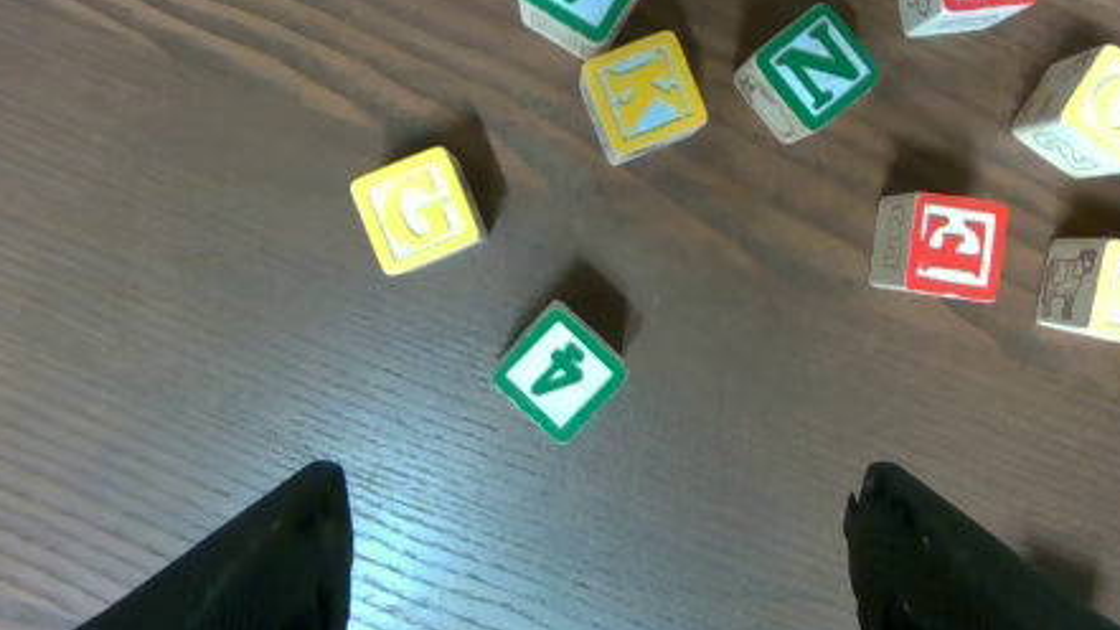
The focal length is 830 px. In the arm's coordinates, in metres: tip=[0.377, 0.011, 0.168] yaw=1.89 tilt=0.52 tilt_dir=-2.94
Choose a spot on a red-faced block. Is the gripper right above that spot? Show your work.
Red-faced block: pixel (940, 232)
Going straight down, the gripper lands at: (558, 365)
Offset right in the picture ≈ 0.113 m
Offset up in the picture ≈ 0.040 m
Picture right, in the arm's axes = (cos(yaw), sin(yaw)) = (cos(1.89), sin(1.89)) = (-0.314, 0.949)
Picture up, in the arm's axes = (-sin(yaw), cos(yaw)) = (-0.949, -0.314)
Move = offset right × picture right + offset up × picture up = 0.113 × (-0.314, 0.949) + 0.040 × (-0.949, -0.314) = (-0.073, 0.095) m
Goal = tip + move = (0.377, 0.011) + (-0.073, 0.095) = (0.304, 0.106) m
Distance to move = √((-0.073)² + 0.095²) = 0.120 m
Lined up (within 0.02 m)? 0.120 ≥ 0.02, so no
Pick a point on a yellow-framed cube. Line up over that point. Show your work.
Yellow-framed cube: pixel (422, 219)
Going straight down, the gripper lands at: (558, 365)
Offset right in the picture ≈ -0.040 m
Offset up in the picture ≈ 0.043 m
Picture right, in the arm's axes = (cos(yaw), sin(yaw)) = (cos(1.89), sin(1.89)) = (-0.314, 0.949)
Picture up, in the arm's axes = (-sin(yaw), cos(yaw)) = (-0.949, -0.314)
Move = offset right × picture right + offset up × picture up = -0.040 × (-0.314, 0.949) + 0.043 × (-0.949, -0.314) = (-0.028, -0.051) m
Goal = tip + move = (0.377, 0.011) + (-0.028, -0.051) = (0.349, -0.040) m
Distance to move = √((-0.028)² + (-0.051)²) = 0.058 m
Lined up to begin with (within 0.02 m)? 0.058 ≥ 0.02, so no
